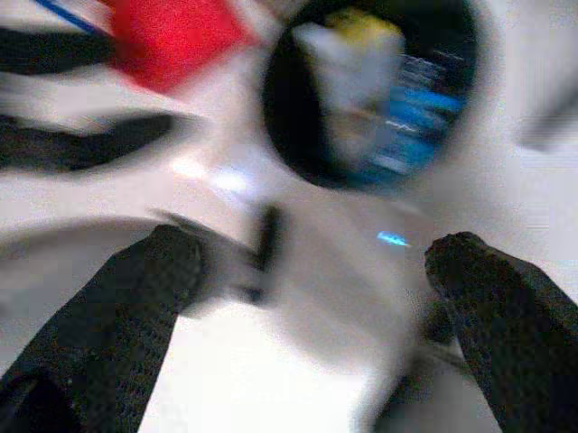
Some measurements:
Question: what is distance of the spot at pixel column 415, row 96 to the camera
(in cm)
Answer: Around 49.6cm.

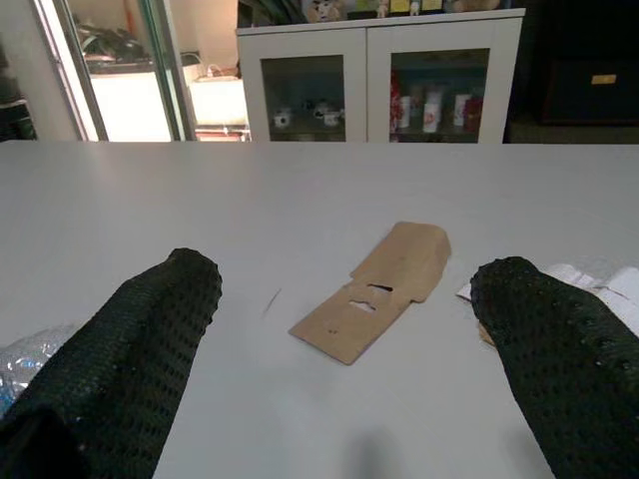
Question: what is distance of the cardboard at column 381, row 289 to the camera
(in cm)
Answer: Around 30.2cm.

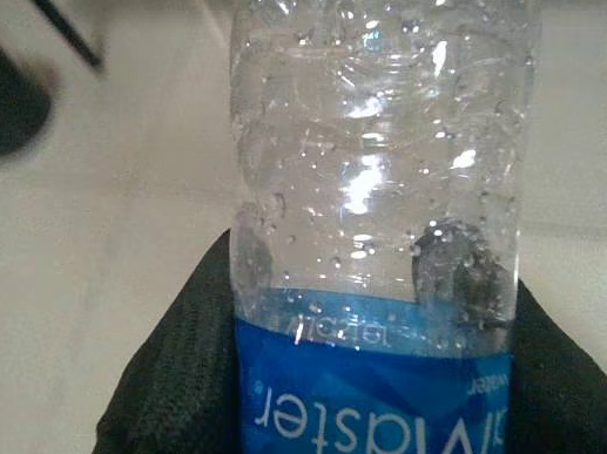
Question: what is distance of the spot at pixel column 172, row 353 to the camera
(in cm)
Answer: Around 6.5cm.

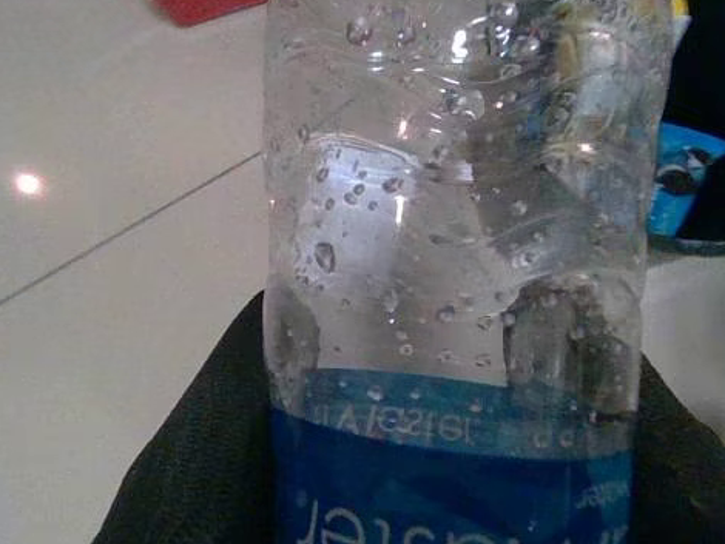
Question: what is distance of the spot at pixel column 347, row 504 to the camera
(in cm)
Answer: Around 6.0cm.

